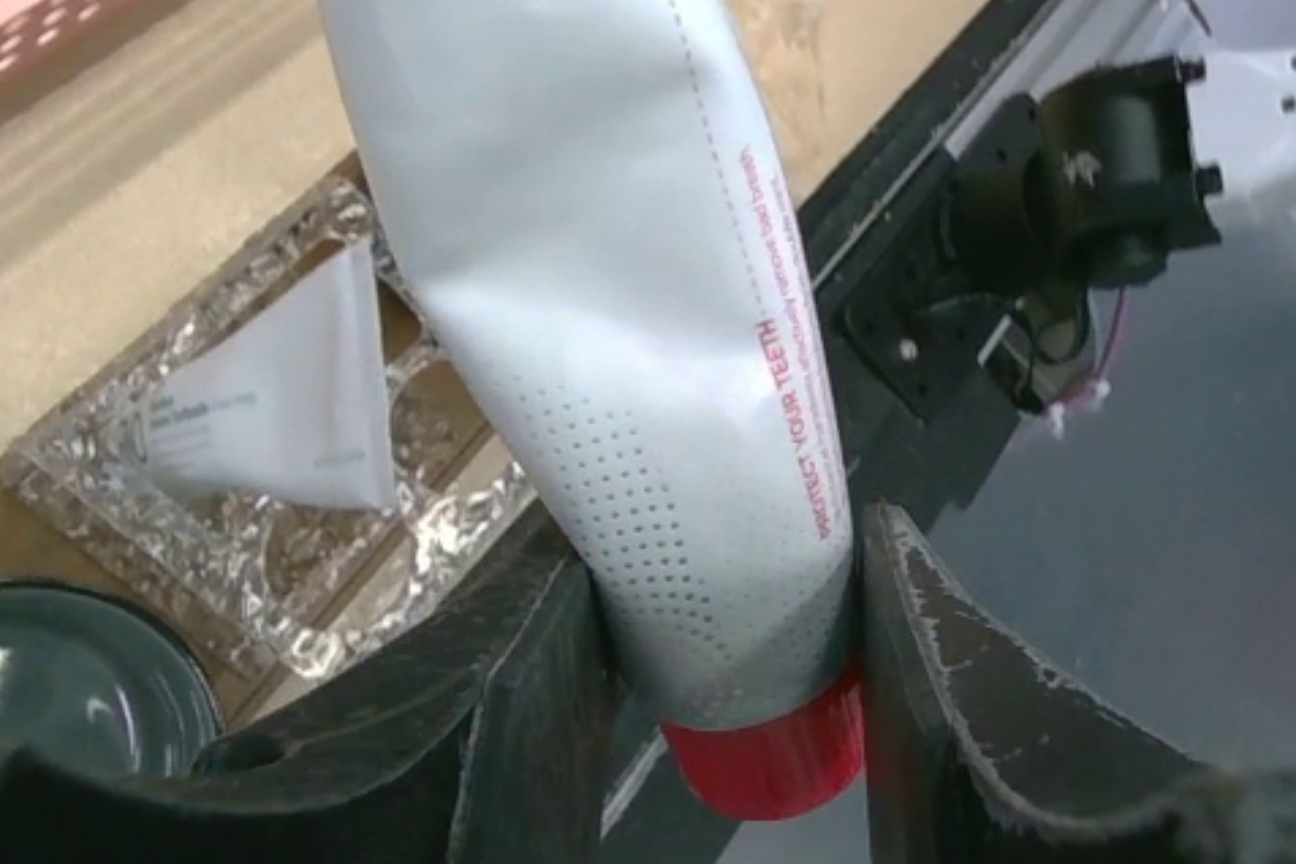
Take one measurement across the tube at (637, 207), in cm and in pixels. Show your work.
Real size ≈ 3.5 cm
Edges: (409, 281), (779, 162)
Size in the image = √((779 - 409)² + (281 - 162)²) = 389 px
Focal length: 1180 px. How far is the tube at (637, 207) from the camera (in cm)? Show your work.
Depth = focal length · real size / size in the image = 1180 · 3.5 / 389 = 10.6 cm
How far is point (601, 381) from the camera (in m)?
0.107
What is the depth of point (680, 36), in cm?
9.6
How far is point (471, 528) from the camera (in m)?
0.315
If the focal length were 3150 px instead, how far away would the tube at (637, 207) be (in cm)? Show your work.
Depth = focal length · real size / size in the image = 3150 · 3.5 / 389 = 28.3 cm
